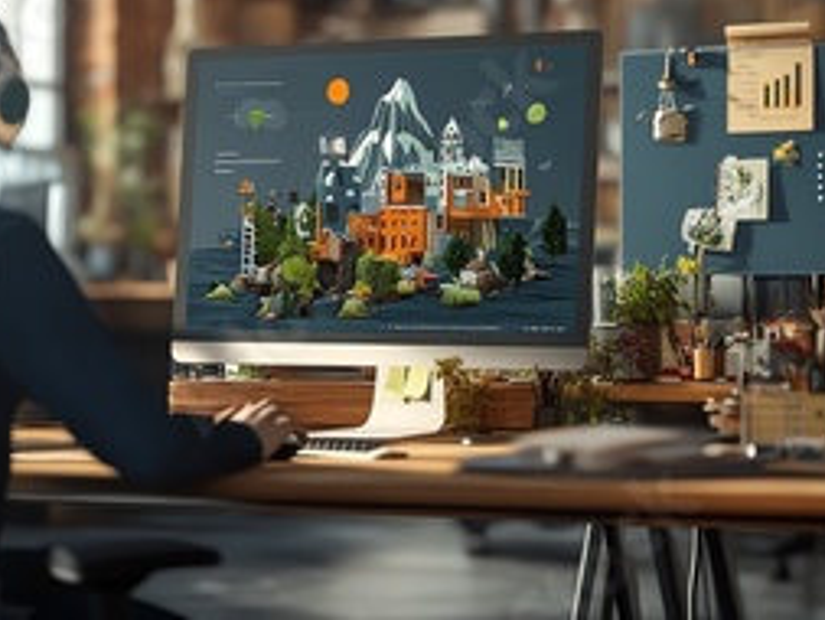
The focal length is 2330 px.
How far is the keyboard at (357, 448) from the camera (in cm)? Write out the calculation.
Opposite edges: (299, 446), (405, 450)
Physical span ~ 11.4 cm
Span in pixels = sqrt((405 - 299)**2 + (450 - 446)**2) = 106 px
Depth = focal length * physical span / span in pixels = 2330 * 11.4 / 106 = 250.6 cm
